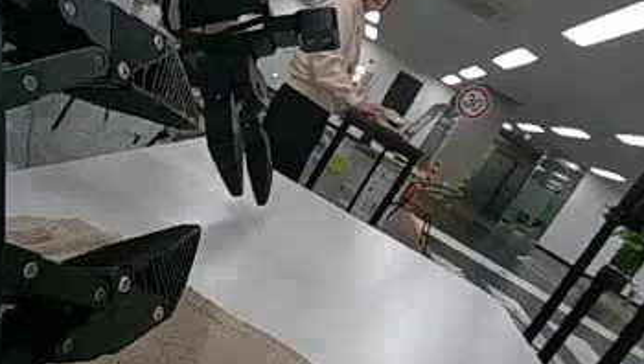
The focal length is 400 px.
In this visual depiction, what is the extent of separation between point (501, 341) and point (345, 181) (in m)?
4.217

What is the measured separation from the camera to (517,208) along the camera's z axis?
7.002 m

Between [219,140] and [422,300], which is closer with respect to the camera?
[219,140]

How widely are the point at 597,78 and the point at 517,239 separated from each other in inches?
127.66

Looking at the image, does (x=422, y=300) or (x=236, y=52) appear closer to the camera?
(x=236, y=52)

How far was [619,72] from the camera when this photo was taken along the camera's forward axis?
4537mm

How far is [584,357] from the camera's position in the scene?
3525 millimetres

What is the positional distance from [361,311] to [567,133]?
767.0 cm

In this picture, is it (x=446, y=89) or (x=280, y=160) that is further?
(x=446, y=89)

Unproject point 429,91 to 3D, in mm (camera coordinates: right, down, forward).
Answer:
(1887, -1594, 6877)

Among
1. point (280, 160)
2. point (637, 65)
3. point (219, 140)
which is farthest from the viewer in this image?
point (637, 65)

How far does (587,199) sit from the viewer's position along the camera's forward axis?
22.595 feet

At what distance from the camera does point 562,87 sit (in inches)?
214.67

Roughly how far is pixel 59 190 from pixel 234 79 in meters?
0.175

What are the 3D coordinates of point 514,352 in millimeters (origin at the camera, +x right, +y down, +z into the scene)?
(259, 229, 527)

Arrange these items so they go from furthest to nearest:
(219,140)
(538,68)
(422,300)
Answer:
(538,68), (422,300), (219,140)

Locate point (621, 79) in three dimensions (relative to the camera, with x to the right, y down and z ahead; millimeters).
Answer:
(3652, -1248, 4659)

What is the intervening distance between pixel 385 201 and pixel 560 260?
6.938 meters

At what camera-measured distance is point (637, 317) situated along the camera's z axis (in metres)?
1.701

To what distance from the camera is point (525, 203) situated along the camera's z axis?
697.2 centimetres

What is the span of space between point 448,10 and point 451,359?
535.4cm

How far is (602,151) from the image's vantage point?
6674 mm

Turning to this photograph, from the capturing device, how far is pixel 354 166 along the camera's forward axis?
528.9cm
